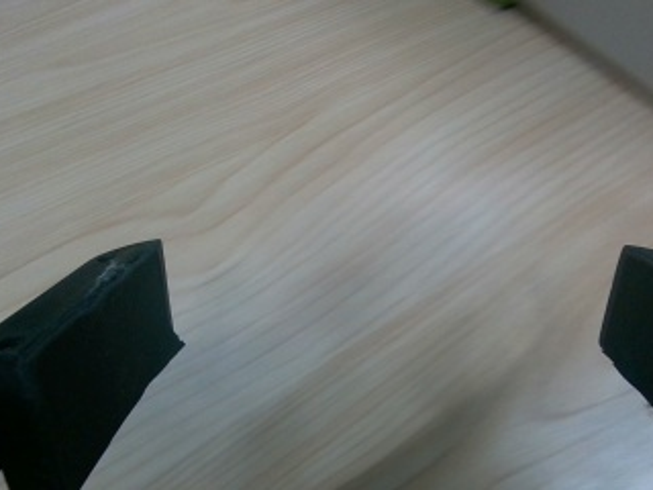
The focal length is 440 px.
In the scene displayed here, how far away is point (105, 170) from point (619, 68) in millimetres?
213

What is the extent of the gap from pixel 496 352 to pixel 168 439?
0.321 ft

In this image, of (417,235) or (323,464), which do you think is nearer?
(323,464)

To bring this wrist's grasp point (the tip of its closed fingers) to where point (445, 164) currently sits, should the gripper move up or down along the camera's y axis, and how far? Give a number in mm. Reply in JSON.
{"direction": "up", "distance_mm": 38}

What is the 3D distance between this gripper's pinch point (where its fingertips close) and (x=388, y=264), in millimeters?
34

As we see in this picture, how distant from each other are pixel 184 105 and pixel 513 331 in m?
0.155

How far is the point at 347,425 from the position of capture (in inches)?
4.86

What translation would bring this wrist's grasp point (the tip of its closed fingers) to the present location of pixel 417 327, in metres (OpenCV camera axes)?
(0.014, 0.018, 0.023)

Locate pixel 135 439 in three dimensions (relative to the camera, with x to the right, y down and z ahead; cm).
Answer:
(-5.3, 5.5, 12.6)

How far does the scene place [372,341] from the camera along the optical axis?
134 mm

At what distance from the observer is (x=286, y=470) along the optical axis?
11.9 cm

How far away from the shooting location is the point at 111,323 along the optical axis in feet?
0.231

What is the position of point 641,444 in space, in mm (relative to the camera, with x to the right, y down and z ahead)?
(85, 54, 115)

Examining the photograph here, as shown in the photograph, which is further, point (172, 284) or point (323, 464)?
point (172, 284)

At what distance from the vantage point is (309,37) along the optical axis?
20.6 centimetres

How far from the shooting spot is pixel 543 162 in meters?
0.163

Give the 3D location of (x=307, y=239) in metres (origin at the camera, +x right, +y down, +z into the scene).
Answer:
(-0.006, -0.002, 0.153)

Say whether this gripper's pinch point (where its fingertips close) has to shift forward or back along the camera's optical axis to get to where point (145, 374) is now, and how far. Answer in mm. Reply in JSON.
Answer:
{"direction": "back", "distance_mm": 34}

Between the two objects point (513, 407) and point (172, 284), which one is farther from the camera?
point (172, 284)

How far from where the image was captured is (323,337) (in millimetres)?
136

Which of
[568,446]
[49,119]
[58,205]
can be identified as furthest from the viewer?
[49,119]

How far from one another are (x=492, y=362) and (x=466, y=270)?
0.030 metres

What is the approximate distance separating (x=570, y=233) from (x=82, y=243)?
0.556 feet

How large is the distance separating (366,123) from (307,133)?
0.024 m

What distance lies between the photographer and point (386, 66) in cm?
19.3

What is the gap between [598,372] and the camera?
12.5 centimetres

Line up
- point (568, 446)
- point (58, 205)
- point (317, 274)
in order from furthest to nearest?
point (58, 205), point (317, 274), point (568, 446)
